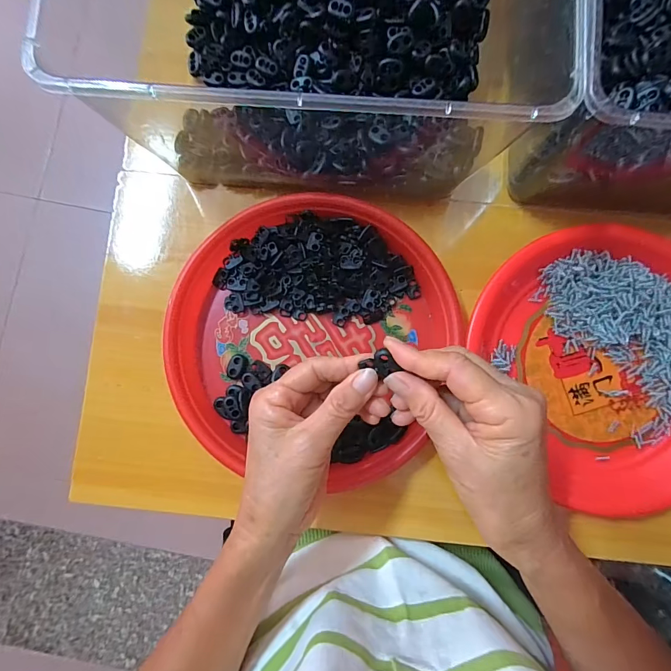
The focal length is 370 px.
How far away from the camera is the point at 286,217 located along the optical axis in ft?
1.063

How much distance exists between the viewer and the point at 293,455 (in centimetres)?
22.2

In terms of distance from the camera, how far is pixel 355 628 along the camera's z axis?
0.793 ft

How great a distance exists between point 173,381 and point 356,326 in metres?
0.159

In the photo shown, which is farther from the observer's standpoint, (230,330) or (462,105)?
(230,330)

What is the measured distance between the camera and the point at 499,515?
202mm

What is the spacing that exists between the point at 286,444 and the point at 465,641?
17.5 centimetres

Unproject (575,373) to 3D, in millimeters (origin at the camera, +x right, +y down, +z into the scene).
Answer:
(209, 33, 326)

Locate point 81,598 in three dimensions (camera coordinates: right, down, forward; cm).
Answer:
(-55.3, 57.2, 81.5)

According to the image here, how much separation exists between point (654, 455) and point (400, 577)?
241mm

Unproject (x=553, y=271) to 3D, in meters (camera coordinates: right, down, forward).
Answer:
(0.189, -0.056, 0.325)

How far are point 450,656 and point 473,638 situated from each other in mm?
21

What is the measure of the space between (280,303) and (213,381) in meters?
0.091

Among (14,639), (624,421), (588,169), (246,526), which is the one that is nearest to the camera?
(246,526)

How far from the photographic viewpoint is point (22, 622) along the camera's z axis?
81.9cm

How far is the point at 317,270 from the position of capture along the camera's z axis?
1.058 feet

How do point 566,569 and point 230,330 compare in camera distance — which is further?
point 230,330

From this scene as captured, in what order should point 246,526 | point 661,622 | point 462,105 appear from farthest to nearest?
1. point 661,622
2. point 246,526
3. point 462,105

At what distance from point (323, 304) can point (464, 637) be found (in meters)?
0.255

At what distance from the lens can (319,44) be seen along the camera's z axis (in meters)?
0.320

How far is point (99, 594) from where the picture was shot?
2.656ft

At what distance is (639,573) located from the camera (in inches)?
29.48

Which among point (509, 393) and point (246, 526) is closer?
point (509, 393)
